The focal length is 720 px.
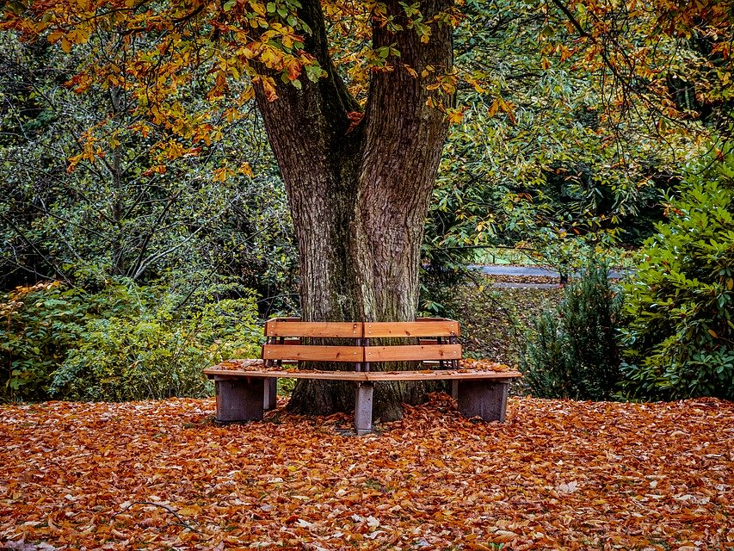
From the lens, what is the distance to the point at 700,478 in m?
4.62

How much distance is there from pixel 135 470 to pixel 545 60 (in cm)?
623

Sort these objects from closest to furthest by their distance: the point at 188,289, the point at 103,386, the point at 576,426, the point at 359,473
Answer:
1. the point at 359,473
2. the point at 576,426
3. the point at 103,386
4. the point at 188,289

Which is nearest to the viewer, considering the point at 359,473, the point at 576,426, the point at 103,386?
the point at 359,473

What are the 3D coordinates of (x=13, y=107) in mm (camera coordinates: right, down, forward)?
(-5077, -2415, 10346)

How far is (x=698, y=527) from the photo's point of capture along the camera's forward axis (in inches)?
150

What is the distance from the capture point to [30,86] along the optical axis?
1027 centimetres

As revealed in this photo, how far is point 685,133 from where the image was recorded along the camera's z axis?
8030 mm

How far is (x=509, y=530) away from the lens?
150 inches

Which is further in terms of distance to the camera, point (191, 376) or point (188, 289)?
point (188, 289)

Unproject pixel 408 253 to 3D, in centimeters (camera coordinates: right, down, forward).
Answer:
(37, -19, 640)

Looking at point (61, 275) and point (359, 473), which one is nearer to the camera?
point (359, 473)

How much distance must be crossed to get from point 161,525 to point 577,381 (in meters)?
6.10

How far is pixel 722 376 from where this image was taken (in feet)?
23.3

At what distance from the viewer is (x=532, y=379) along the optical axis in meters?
9.27

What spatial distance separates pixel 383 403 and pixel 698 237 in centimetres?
378

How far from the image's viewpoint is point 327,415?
6.32m

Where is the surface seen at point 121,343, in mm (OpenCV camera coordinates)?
(-2849, 785, 8379)

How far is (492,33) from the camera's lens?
11.1 metres

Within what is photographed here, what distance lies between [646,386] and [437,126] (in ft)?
13.1

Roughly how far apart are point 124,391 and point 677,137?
898 centimetres

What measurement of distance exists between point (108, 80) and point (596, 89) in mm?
6785

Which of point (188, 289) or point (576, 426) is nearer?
point (576, 426)
